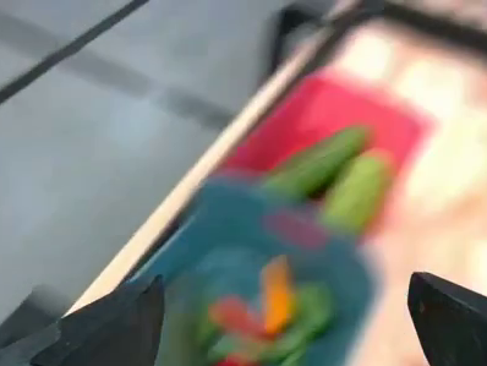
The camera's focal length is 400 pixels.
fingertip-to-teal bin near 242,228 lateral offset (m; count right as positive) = -0.018
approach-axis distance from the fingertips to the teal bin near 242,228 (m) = 0.199
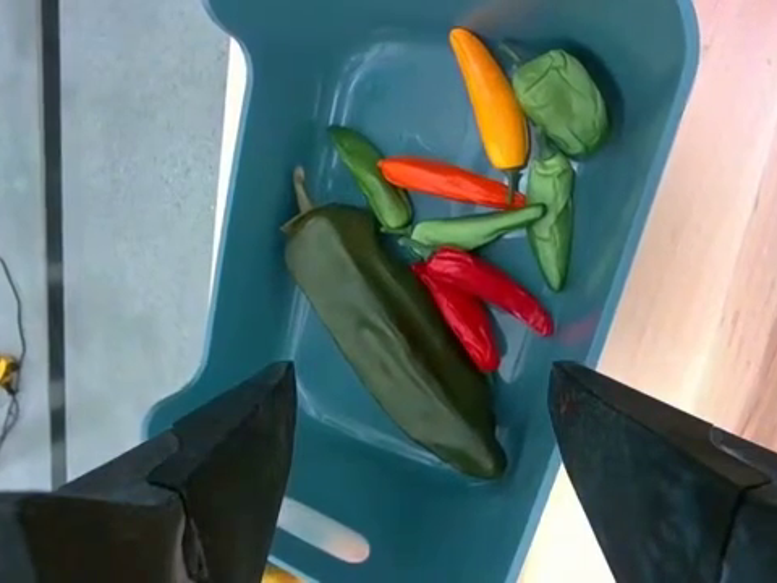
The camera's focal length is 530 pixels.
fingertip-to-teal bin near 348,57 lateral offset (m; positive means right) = -0.021
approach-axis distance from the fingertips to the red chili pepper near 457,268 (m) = 0.099
